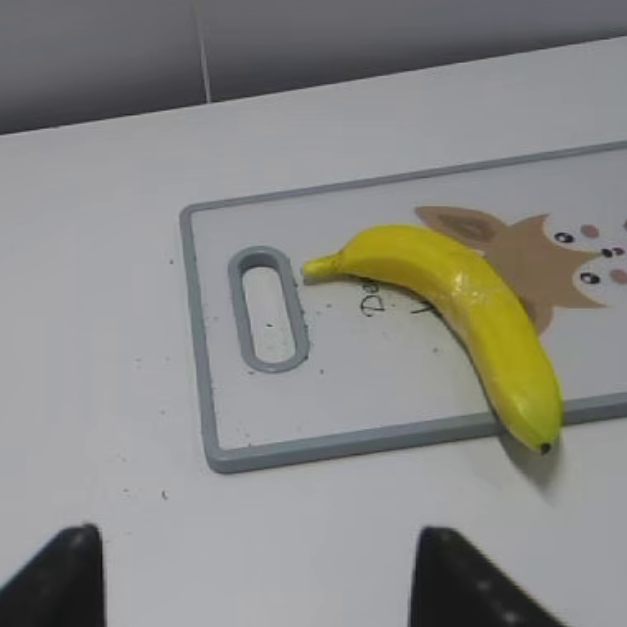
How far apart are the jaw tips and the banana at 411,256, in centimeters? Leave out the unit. 38.4
